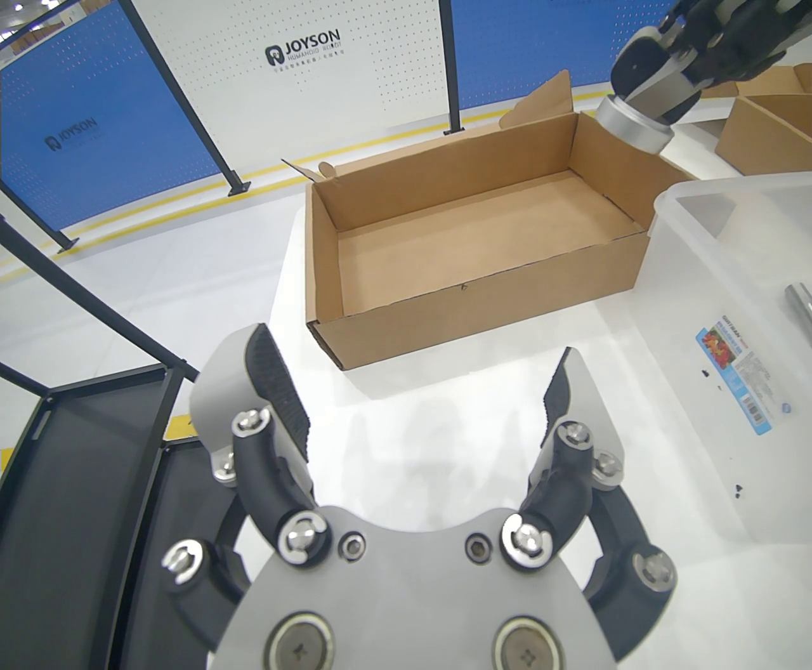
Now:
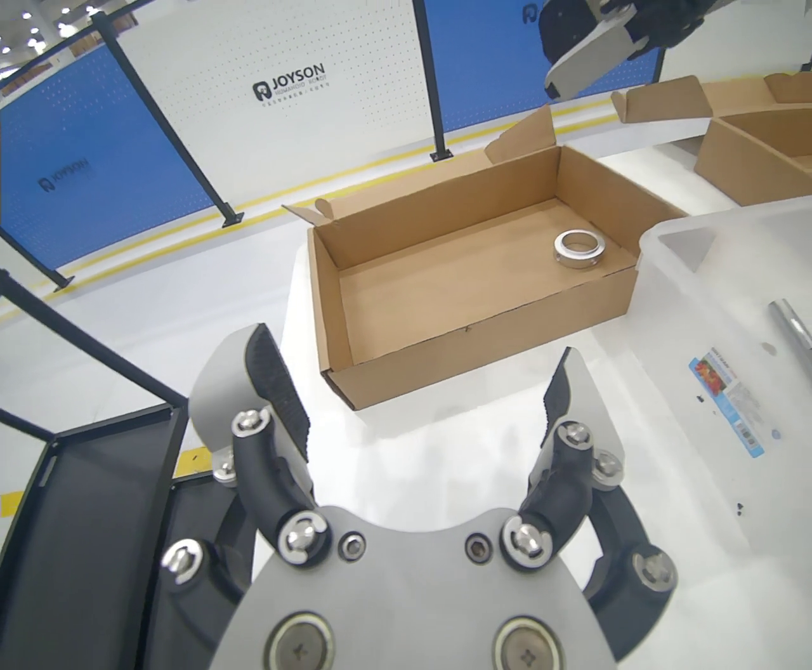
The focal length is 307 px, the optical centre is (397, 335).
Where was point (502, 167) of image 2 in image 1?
[515, 131]
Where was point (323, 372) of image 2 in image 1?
[309, 323]
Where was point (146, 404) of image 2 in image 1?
[142, 363]
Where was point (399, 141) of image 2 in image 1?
[414, 116]
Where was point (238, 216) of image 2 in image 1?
[245, 185]
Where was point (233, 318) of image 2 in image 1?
[232, 286]
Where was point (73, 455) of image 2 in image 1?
[67, 411]
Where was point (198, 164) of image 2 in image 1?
[206, 129]
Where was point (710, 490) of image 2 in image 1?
[709, 472]
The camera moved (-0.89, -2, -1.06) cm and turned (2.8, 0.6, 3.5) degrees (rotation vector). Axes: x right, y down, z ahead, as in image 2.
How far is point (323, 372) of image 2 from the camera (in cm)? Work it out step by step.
Match in image 1: (309, 323)
Lens distortion: small
With the camera's turn undone = (309, 323) rotated by (-2.8, -0.6, -3.5) degrees = (305, 343)
Shift in y = 343 - 372 = -29 px
Pixels from centre = 343 - 335 = 8 px
Depth = (focal length * move down - pixels from centre * move ahead) / shift = (307 * (-2) - 8 * (-1.06)) / (-29) = (-614 - (-8.48)) / (-29) = -605.52 / (-29) = 20.9 cm
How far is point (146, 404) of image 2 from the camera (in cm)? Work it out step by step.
Match in image 1: (142, 363)
Lens distortion: too large to triangulate
Depth: about 102.4 cm
